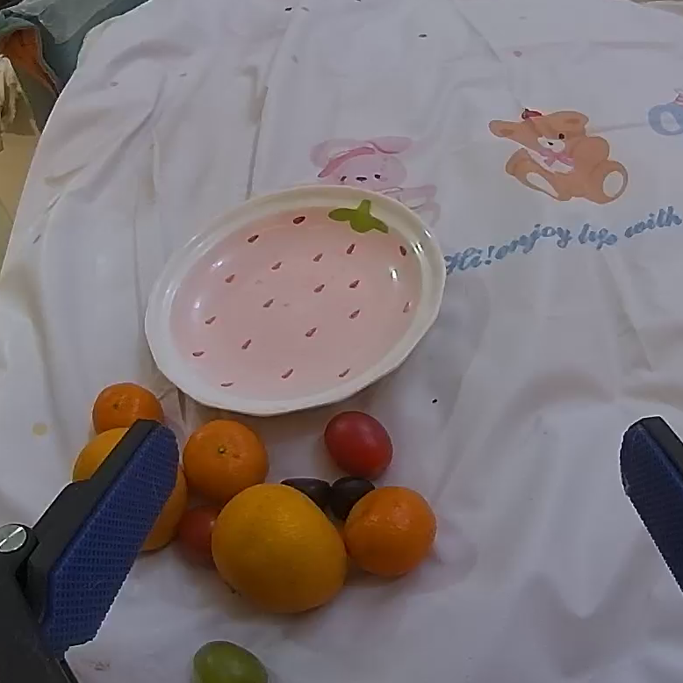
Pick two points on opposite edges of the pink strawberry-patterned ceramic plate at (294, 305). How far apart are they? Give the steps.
True size ≈ 19.7 cm
Opposite edges: (148, 341), (444, 259)
Size in pixels = √((444 - 148)² + (341 - 259)²) = 307 px
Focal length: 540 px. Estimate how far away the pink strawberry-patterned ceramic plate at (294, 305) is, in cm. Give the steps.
Distance = focal length × true size / size in pixels = 540 × 19.7 / 307 = 34.7 cm
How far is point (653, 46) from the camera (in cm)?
57.7
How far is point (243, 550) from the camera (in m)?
0.198
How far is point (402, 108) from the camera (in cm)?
52.5
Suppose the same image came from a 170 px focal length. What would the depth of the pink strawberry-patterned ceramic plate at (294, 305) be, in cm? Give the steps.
Distance = focal length × true size / size in pixels = 170 × 19.7 / 307 = 10.9 cm
